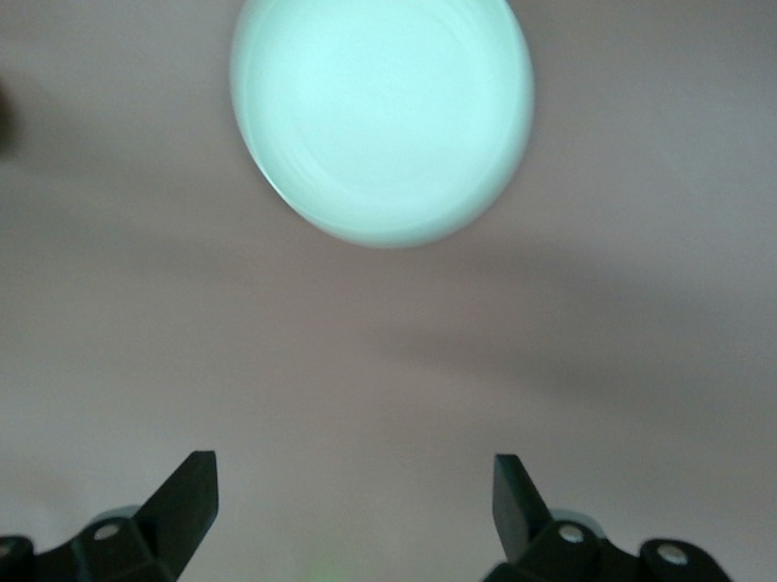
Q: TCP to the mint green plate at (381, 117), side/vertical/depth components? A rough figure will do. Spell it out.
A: Right zero inches; up seven inches; forward nine inches
